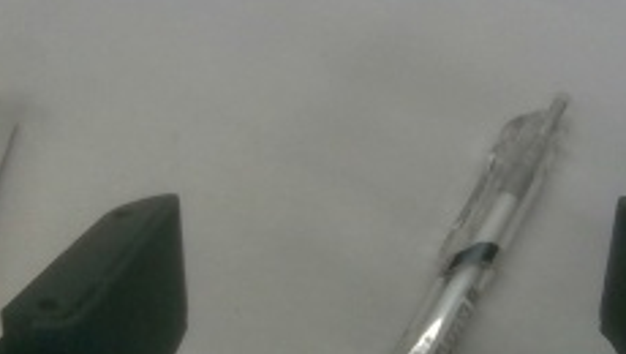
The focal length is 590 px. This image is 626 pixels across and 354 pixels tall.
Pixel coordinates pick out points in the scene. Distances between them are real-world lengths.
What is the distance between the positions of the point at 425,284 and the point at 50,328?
10.4cm

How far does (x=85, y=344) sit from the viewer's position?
6.6cm

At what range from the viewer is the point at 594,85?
175 mm

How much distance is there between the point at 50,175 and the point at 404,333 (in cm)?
11.3

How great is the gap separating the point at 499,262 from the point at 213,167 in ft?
0.277

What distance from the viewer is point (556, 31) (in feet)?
0.613

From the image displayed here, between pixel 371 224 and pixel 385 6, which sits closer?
pixel 371 224

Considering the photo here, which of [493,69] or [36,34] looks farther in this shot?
[36,34]

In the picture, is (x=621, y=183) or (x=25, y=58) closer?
(x=621, y=183)

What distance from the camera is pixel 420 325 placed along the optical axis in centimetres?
14.0

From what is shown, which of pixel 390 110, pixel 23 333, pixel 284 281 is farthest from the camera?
pixel 390 110

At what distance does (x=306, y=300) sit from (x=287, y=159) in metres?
0.043

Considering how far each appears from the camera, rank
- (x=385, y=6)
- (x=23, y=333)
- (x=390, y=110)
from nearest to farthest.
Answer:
(x=23, y=333)
(x=390, y=110)
(x=385, y=6)

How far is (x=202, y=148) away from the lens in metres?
0.179

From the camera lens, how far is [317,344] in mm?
145

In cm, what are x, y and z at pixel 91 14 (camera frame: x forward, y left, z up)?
(21.3, 7.8, 5.7)

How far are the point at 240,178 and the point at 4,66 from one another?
97 mm

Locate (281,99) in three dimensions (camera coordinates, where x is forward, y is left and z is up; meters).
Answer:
(0.185, 0.009, 0.024)

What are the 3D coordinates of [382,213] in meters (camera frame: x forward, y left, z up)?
(0.161, -0.019, -0.010)

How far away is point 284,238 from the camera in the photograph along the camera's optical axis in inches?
6.32

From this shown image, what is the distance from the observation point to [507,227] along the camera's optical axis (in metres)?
0.148

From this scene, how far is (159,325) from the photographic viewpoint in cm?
8.8

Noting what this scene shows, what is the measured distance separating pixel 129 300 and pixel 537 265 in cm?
10.8
